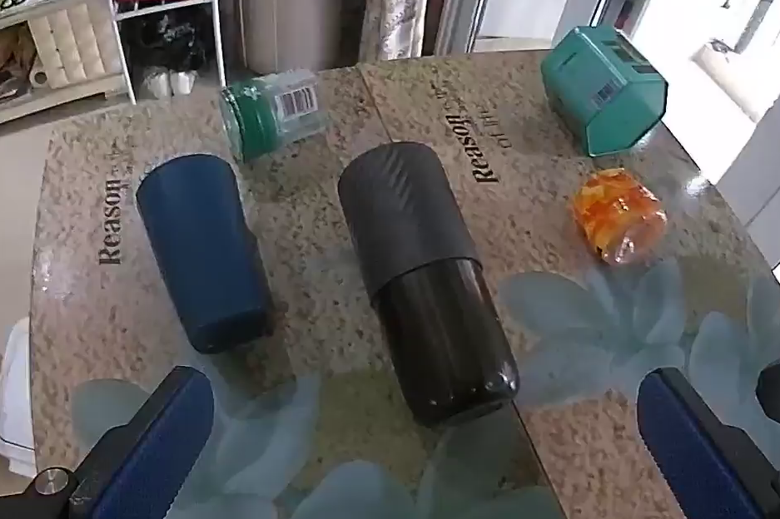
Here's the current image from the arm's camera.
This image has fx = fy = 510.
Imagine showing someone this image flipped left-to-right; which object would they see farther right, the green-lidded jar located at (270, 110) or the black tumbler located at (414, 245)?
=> the green-lidded jar
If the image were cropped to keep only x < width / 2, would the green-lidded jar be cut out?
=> no
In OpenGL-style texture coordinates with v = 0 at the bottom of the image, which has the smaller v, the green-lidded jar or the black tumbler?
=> the black tumbler
